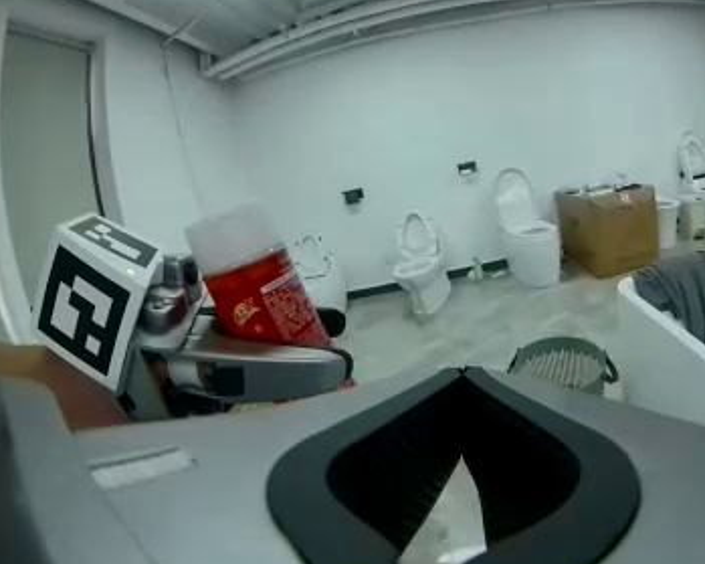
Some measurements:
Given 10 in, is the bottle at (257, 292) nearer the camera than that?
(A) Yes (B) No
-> (A) Yes
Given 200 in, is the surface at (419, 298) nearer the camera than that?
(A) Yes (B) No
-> (A) Yes
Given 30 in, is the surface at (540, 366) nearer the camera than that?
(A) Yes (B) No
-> (B) No
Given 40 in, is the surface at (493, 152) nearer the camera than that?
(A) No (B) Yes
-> (A) No
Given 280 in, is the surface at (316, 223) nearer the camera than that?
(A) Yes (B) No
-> (A) Yes
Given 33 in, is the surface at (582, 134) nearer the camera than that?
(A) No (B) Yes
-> (A) No
